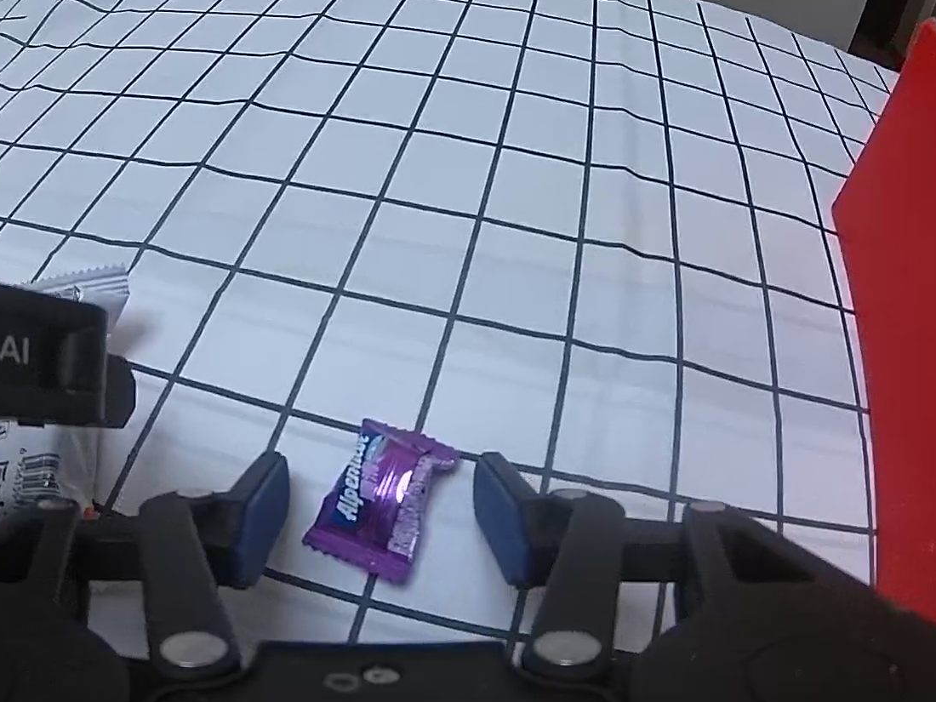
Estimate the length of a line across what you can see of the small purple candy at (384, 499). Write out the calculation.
Real span ≈ 2.2 cm
Opposite edges: (338, 478), (423, 517)
Span in pixels = √((423 - 338)² + (517 - 478)²) = 94 px
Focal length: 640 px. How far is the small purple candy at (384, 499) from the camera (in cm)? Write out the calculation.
Depth = focal length × real span / span in pixels = 640 × 2.2 / 94 = 15.0 cm
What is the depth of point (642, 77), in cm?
27.3
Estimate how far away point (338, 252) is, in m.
0.20
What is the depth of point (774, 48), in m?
0.31
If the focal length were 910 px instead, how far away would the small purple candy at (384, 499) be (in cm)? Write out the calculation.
Depth = focal length × real span / span in pixels = 910 × 2.2 / 94 = 21.3 cm
